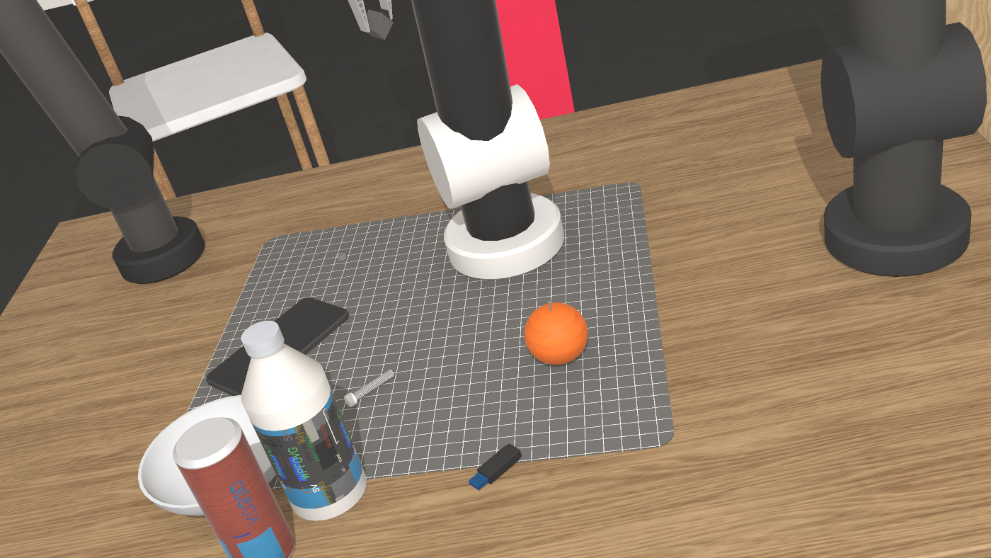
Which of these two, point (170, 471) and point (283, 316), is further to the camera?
point (283, 316)

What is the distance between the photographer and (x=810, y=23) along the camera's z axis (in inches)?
119.24

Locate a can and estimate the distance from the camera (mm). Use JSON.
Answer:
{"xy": [232, 490], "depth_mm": 730}

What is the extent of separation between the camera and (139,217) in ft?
3.894

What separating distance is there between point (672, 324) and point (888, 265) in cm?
20.9

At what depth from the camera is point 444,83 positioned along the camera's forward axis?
0.948m

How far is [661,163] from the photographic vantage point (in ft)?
3.925

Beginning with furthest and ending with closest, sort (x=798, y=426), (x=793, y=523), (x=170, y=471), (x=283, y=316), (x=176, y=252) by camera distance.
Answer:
(x=176, y=252) → (x=283, y=316) → (x=170, y=471) → (x=798, y=426) → (x=793, y=523)

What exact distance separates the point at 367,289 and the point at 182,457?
409mm

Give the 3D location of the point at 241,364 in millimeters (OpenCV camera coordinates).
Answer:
(-265, 89, 1016)

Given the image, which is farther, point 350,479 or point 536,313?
point 536,313

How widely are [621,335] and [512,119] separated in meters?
0.248

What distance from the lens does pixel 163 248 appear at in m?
1.209

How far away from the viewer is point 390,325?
1032 mm

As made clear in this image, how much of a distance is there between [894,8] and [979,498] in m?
0.402

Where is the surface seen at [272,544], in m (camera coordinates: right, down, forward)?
(-0.177, 0.211, 0.772)

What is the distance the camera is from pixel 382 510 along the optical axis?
81.7 cm

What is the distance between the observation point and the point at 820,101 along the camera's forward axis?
48.82 inches

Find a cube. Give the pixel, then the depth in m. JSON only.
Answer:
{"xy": [379, 24], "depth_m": 1.406}
